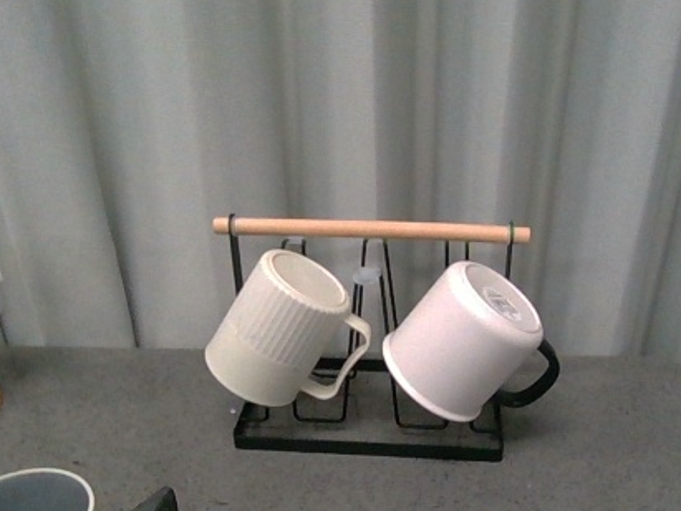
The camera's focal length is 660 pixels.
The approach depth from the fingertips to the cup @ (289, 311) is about 0.343 metres.
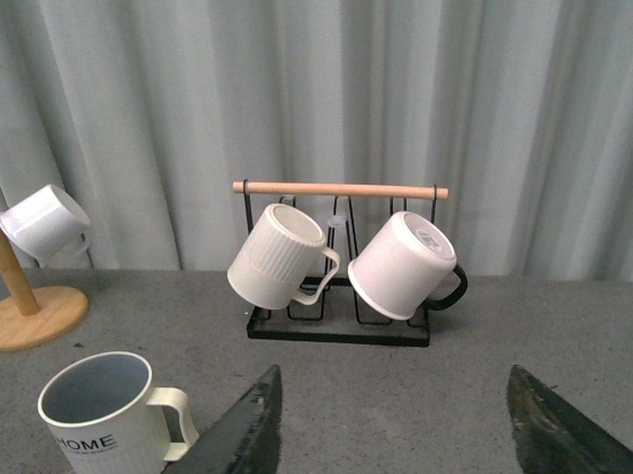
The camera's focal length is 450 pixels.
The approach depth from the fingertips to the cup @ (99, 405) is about 0.198 metres.
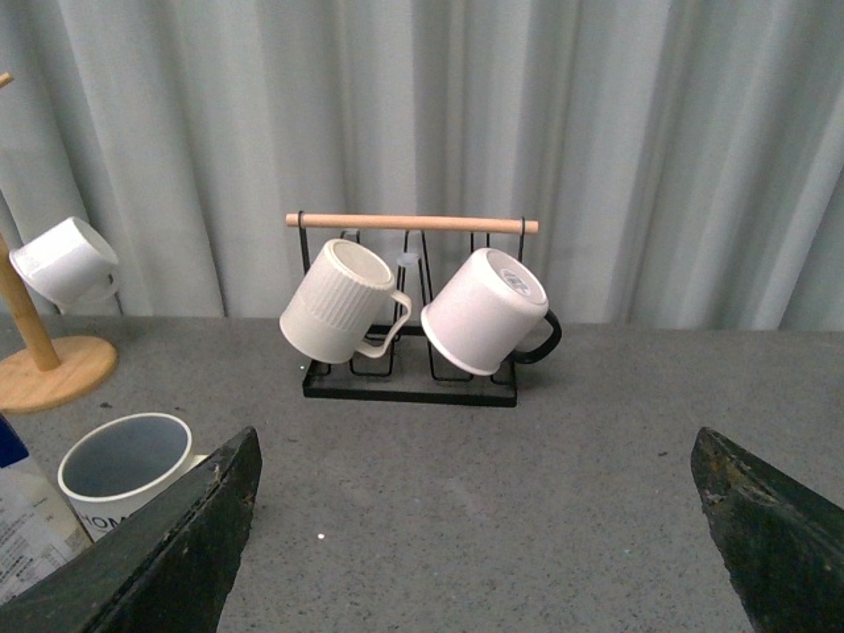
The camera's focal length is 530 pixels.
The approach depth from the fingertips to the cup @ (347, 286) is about 0.343 metres.
